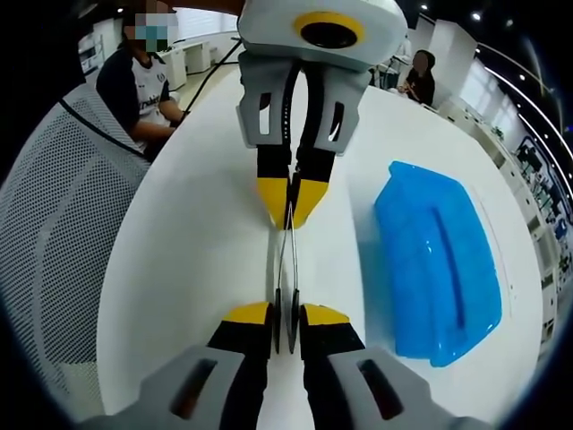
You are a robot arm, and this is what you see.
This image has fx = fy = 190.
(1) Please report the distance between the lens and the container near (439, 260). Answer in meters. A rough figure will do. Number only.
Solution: 0.15
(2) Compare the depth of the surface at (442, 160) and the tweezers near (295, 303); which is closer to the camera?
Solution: tweezers near (295, 303)
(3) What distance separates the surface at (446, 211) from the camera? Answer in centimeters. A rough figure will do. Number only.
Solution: 17
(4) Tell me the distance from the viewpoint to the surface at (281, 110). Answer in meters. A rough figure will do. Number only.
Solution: 0.10
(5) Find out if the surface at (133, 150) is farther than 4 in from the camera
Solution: Yes
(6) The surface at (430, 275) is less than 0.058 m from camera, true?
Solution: No
